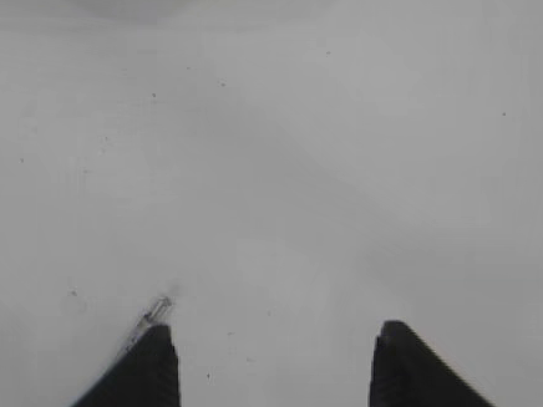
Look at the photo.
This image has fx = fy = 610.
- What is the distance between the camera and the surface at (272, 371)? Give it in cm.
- It's roughly 32.3 cm from the lens.
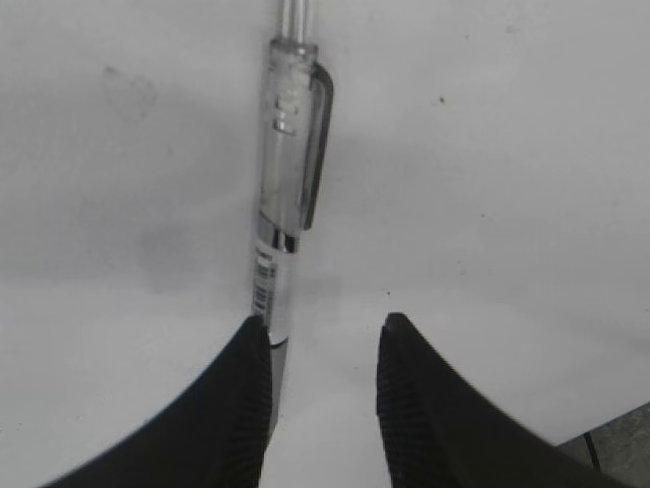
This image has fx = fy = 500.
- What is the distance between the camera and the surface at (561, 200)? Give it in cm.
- It's roughly 15.1 cm from the lens.
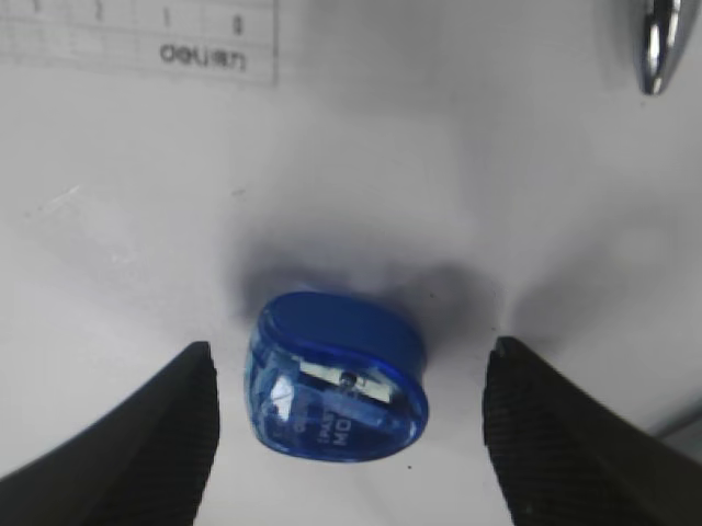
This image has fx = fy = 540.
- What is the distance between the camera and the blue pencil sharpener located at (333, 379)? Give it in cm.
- It's roughly 11.2 cm from the lens.
